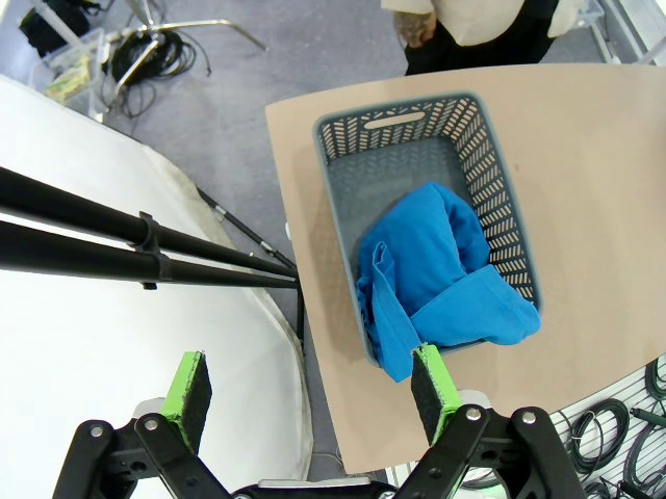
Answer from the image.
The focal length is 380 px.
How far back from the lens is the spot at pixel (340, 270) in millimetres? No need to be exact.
545 mm
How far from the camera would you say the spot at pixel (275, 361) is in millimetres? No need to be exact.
1151 mm
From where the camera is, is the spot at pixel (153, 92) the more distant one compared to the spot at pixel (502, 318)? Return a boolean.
True
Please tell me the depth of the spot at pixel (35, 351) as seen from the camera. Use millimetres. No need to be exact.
364 mm
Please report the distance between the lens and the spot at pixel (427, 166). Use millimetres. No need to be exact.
547 mm
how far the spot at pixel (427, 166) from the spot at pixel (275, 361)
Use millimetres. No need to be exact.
832 mm
